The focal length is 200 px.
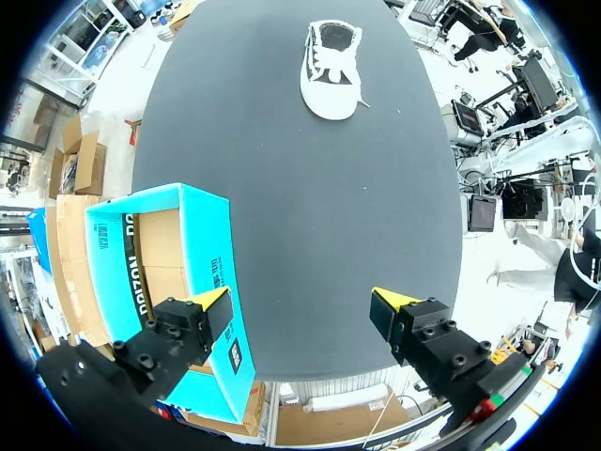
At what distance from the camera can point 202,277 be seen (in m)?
0.191

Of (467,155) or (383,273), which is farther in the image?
(467,155)

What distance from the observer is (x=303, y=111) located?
31.1 cm

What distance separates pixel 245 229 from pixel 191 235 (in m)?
0.135

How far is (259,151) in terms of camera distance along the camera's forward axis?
31.0 centimetres

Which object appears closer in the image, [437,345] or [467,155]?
[437,345]

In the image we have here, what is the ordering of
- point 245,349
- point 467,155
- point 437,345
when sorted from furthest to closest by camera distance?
point 467,155, point 245,349, point 437,345

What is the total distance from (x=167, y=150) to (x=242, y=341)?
381 millimetres

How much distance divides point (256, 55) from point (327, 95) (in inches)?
8.33

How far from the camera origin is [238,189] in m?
0.310

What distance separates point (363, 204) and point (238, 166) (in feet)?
0.708

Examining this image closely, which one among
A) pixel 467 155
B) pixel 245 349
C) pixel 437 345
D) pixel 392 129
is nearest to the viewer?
pixel 437 345

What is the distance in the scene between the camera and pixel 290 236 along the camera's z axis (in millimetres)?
313

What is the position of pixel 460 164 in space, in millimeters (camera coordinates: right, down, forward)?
(1009, -360, 933)

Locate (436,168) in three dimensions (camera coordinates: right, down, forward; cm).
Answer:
(26.5, -10.4, 31.9)

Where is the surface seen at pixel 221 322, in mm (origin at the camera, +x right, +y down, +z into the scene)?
(-45, 56, 93)

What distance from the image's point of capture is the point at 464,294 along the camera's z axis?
3.662 ft

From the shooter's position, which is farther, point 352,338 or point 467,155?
point 467,155

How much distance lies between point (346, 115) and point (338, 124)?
0.082ft

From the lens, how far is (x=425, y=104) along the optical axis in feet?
1.043

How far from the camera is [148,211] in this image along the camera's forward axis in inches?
11.52

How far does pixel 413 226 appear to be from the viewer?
319 millimetres

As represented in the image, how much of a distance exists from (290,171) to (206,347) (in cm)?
27.9
